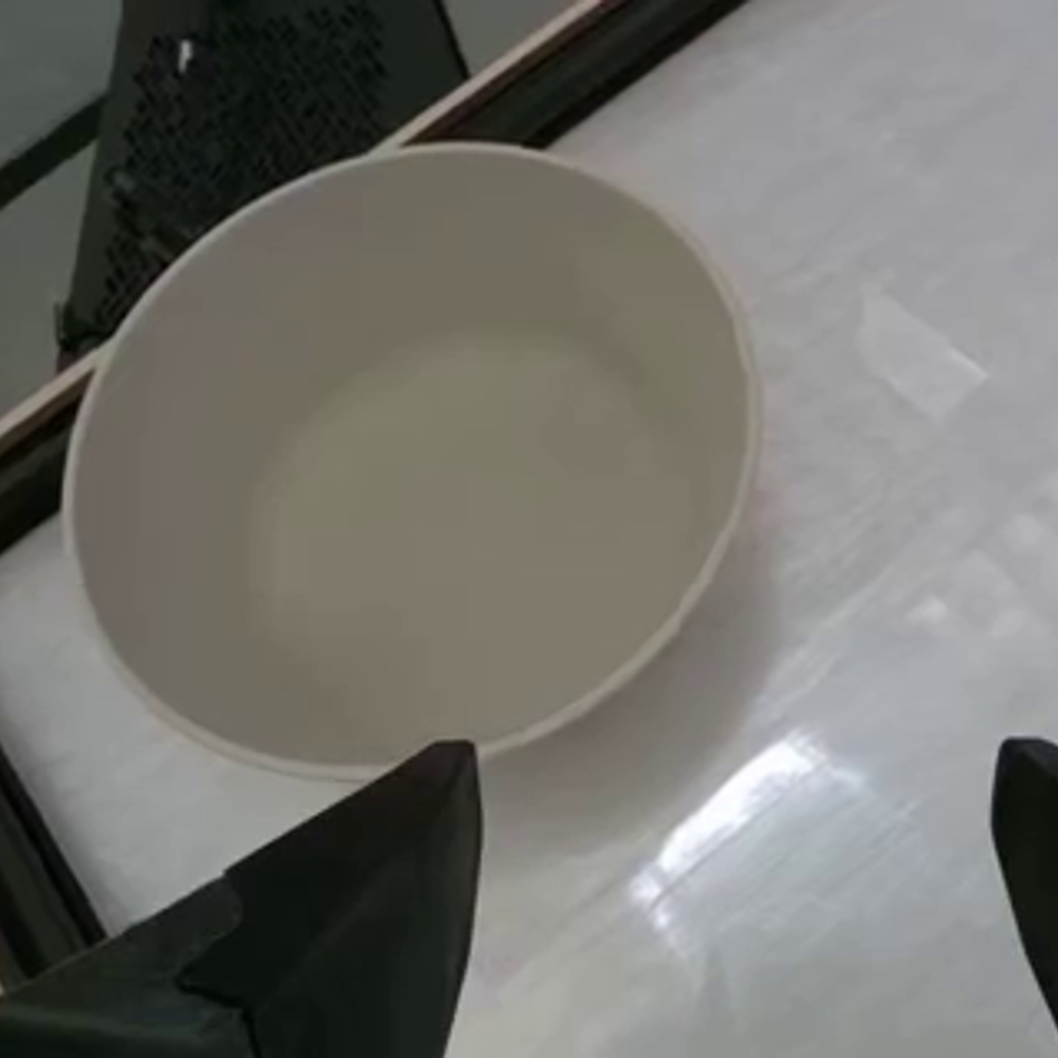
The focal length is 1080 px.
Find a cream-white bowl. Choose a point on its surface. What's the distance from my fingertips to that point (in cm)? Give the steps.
Where the fingertips would meet: pixel (735, 795), depth ≈ 11.0 cm
Cream-white bowl: pixel (409, 465), depth ≈ 33.3 cm
Ahead = object depth − fingertip depth = 33.3 − 11.0 = 22.3 cm
Right of the fingertips ≈ -8.0 cm
Down from the fingertips ≈ -6.3 cm
Total distance = √(ahead² + right² + down²) = √(22.3² + (-8.0)² + (-6.3)²) = 24.5 cm
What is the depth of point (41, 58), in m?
1.845
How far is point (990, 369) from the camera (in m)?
0.325
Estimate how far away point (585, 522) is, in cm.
32.0
